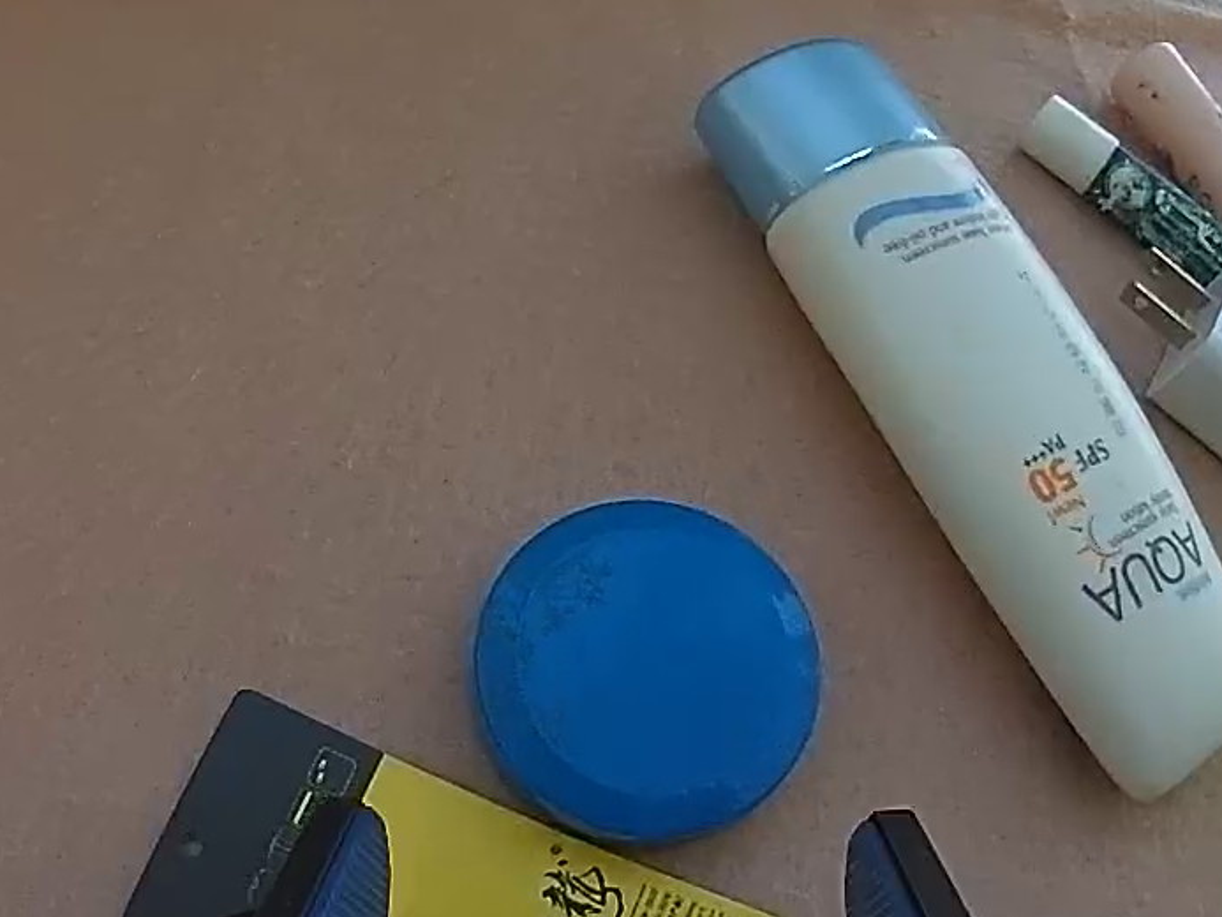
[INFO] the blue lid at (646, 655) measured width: 4.9cm.
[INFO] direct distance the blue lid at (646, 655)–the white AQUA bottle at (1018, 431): 6.8cm.
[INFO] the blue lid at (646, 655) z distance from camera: 15.1cm.
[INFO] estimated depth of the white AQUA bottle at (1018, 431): 16.0cm.
